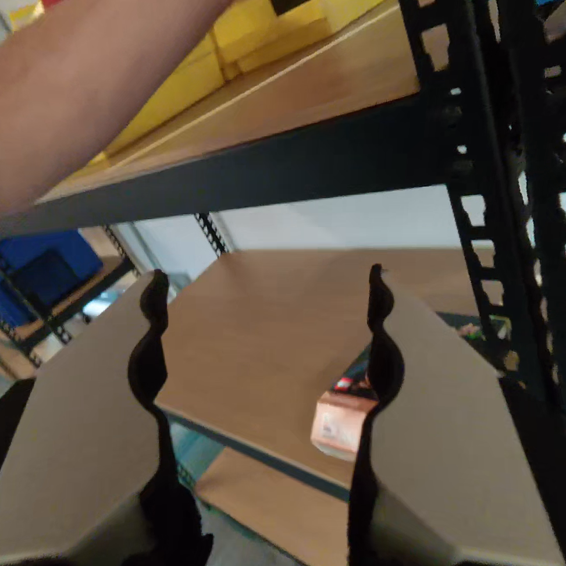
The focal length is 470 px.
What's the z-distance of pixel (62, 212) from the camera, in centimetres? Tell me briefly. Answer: About 66.6 cm.
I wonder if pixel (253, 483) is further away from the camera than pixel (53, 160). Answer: yes
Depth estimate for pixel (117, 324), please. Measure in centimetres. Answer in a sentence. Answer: It's 10.4 cm away.
